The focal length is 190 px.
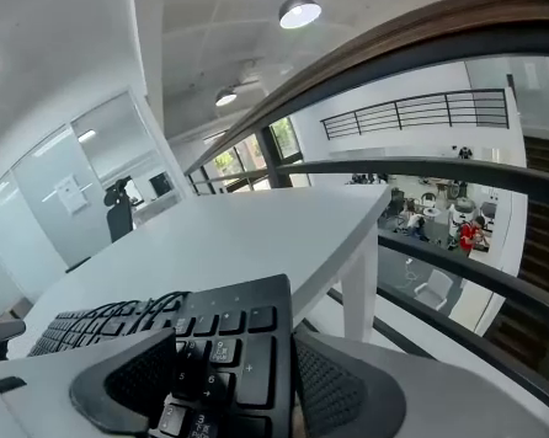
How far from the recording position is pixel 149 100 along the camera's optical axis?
6.479 feet

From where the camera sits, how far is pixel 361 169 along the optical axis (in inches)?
16.58

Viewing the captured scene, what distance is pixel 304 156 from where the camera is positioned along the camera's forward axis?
680.8 centimetres

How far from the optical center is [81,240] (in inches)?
64.04

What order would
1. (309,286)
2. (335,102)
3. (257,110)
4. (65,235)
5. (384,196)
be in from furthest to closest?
(335,102), (65,235), (257,110), (384,196), (309,286)

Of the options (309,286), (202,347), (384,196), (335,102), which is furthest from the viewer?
(335,102)

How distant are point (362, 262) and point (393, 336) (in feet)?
1.607

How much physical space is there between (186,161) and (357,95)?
17.839 feet

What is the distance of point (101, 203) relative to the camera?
174.6 centimetres

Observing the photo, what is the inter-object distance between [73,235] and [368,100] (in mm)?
7455

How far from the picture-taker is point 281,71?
4380 millimetres

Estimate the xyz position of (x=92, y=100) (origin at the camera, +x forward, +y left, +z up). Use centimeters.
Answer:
(146.4, 214.0, 163.2)

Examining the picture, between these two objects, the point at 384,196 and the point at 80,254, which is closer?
the point at 384,196

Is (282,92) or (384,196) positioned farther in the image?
(282,92)

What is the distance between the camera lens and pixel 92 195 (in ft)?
5.468

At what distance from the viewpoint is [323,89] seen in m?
0.378

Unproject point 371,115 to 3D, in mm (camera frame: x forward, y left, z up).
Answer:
(5306, -3009, 3139)

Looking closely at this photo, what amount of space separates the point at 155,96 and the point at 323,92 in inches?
106.02

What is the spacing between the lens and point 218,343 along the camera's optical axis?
82 millimetres

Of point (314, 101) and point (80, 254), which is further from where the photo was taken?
point (80, 254)

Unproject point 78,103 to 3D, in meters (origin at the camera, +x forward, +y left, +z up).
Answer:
(1.356, 2.312, 1.596)

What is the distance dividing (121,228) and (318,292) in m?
1.474

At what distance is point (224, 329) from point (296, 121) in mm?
7242
